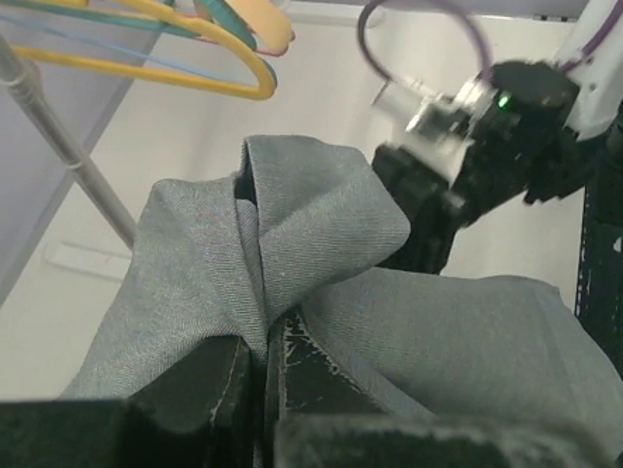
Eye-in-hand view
Q1. Does the spot at 529,236 lie beyond 1600 mm of the camera?
A1. No

Q2. Which is farther from the spot the photo was taken from, the spot at 58,370 or the spot at 207,378? Reply in plain English.
A2. the spot at 58,370

Q3. Which object has the greater depth, the spot at 259,152 or the spot at 566,338? Reply in plain English.
A3. That's the spot at 566,338.

